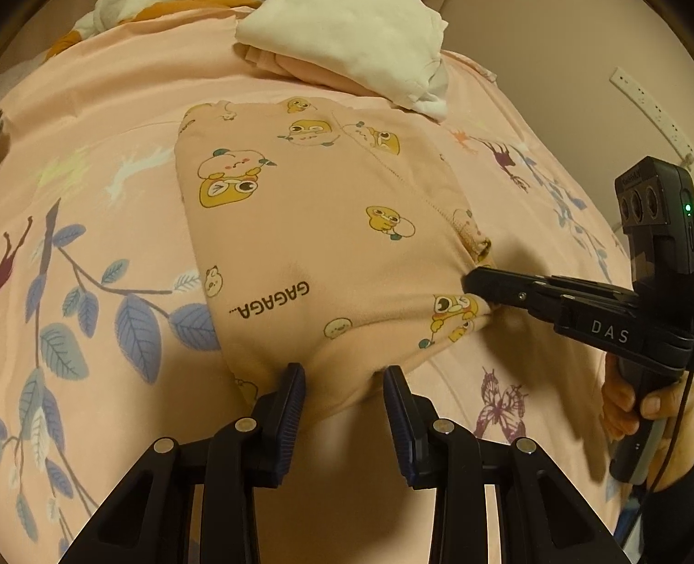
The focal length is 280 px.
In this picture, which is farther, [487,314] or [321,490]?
[487,314]

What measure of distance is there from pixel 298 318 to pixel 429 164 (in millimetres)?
154

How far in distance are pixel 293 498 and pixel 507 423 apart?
0.411 feet

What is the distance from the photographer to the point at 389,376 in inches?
4.17

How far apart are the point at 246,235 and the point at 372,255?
6.2cm

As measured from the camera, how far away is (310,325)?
0.12m

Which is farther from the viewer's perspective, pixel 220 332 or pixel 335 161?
pixel 335 161

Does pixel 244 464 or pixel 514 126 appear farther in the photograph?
pixel 514 126

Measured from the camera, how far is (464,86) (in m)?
0.43

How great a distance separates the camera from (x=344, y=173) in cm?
16.8

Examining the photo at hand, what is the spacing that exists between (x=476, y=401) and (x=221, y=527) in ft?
0.46

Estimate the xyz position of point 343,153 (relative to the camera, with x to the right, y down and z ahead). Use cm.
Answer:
(-0.2, -8.9, 18.1)

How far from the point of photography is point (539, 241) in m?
0.26

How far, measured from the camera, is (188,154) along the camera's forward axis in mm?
155

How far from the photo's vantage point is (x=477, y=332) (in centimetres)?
16.1

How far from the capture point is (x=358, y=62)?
269 mm

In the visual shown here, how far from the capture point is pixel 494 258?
20.8 centimetres

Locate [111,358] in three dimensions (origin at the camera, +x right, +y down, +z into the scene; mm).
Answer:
(-113, 34, 96)

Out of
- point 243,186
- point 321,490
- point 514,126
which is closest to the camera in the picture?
point 321,490

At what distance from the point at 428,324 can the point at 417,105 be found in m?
0.32

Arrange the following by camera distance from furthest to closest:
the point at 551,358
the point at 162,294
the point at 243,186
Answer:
1. the point at 551,358
2. the point at 243,186
3. the point at 162,294

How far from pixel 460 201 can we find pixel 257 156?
14.0 centimetres

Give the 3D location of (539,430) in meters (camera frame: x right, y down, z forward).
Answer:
(0.127, 0.094, 0.134)
